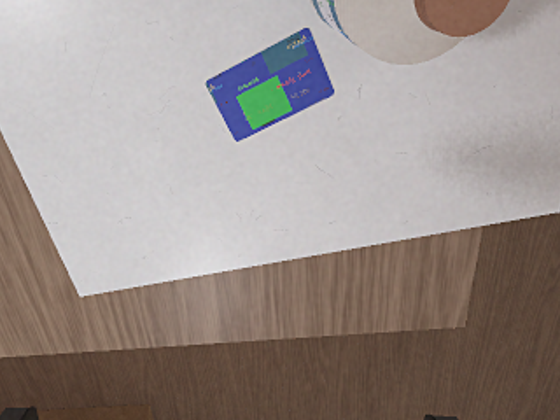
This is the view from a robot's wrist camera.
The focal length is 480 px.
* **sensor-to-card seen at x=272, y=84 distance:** 14.7 inches
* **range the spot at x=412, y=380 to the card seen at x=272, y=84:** 55.1 inches
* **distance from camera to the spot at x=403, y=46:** 8.9 inches
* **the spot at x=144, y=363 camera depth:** 56.8 inches
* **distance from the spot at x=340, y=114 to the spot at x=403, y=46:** 6.4 inches
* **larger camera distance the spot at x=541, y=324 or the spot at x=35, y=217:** The spot at x=541, y=324
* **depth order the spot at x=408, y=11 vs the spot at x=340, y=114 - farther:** The spot at x=340, y=114
